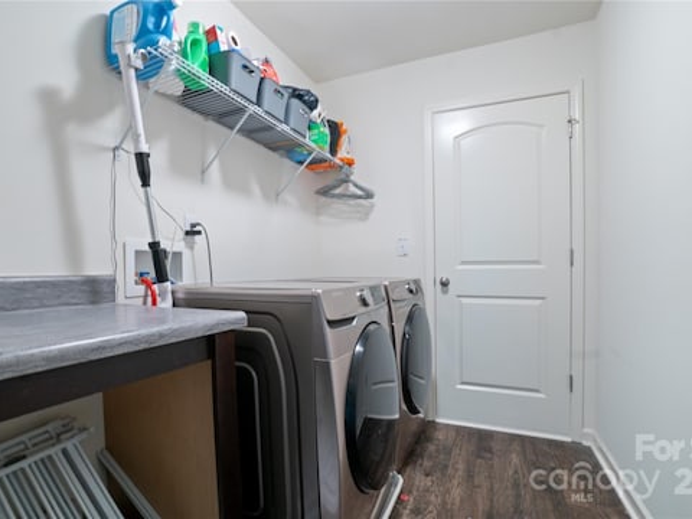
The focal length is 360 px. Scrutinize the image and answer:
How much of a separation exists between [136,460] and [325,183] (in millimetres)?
2025

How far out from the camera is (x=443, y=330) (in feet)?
7.72

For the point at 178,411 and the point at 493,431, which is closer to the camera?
the point at 178,411

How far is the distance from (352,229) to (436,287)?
2.29 ft

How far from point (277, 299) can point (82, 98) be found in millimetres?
837

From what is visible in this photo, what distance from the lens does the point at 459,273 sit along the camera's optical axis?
2.33 meters

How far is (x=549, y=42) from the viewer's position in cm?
215

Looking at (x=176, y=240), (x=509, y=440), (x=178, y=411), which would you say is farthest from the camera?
(x=509, y=440)

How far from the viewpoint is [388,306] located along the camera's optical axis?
148cm

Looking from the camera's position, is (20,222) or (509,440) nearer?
(20,222)

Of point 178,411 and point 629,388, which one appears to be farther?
point 629,388

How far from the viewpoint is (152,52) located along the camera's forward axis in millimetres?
1010

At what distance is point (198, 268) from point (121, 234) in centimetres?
38

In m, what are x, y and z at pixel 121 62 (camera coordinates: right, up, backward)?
(-0.63, 0.55, -0.96)

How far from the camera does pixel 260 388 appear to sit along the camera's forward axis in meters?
1.00

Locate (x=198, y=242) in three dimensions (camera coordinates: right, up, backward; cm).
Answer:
(-63, 7, -148)

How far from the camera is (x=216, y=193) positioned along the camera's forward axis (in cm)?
160

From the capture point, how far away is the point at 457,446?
6.60ft

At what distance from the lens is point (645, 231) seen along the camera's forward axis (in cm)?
142

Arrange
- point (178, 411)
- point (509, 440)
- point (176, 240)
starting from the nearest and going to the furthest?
point (178, 411), point (176, 240), point (509, 440)

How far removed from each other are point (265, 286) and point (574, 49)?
219 cm

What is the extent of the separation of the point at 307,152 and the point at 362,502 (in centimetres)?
161

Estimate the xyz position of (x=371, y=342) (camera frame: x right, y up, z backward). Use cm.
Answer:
(8, -27, -116)
